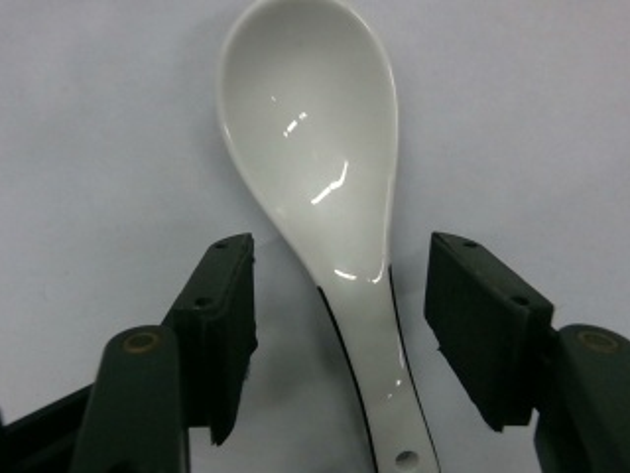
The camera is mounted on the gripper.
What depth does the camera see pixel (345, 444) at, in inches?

Around 4.8 in.

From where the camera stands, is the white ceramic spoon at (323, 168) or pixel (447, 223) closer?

The white ceramic spoon at (323, 168), it seems.

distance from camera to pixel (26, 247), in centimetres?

Somewhere near 11.5 cm.

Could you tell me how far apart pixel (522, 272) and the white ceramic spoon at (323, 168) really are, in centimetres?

Looks like 6.7 cm.

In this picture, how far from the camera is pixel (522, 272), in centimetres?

Depth: 12.1 cm.

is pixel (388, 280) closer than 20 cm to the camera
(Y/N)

Y

